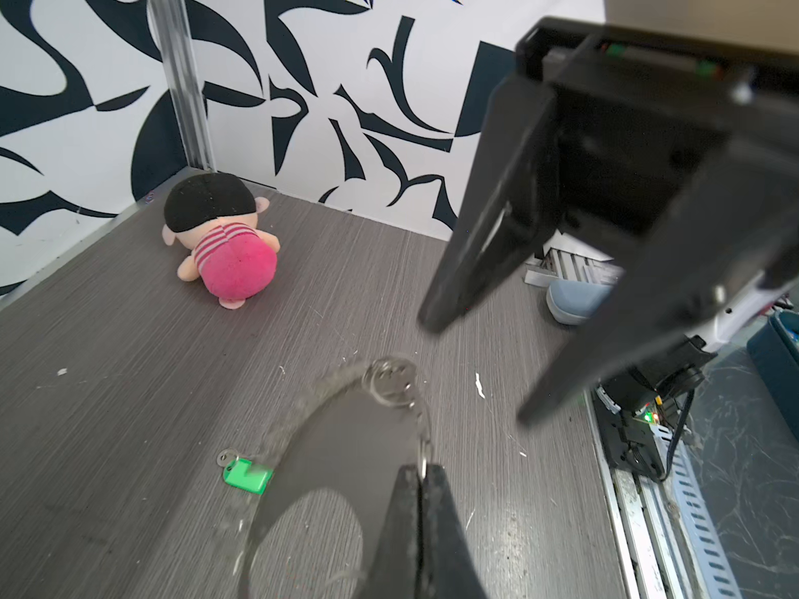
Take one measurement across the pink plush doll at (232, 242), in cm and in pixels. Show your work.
Real span ≈ 16.8 cm
Endpoints: (166, 200), (275, 270)
Apparent span = √((275 − 166)² + (270 − 200)²) = 130 px
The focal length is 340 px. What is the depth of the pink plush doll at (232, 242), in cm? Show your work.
Depth = focal length × real span ÷ apparent span = 340 × 16.8 ÷ 130 = 43.9 cm
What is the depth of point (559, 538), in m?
0.353
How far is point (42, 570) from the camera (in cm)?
25.8
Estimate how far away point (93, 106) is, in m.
0.469
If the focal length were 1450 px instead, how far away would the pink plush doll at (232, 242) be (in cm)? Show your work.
Depth = focal length × real span ÷ apparent span = 1450 × 16.8 ÷ 130 = 187.4 cm
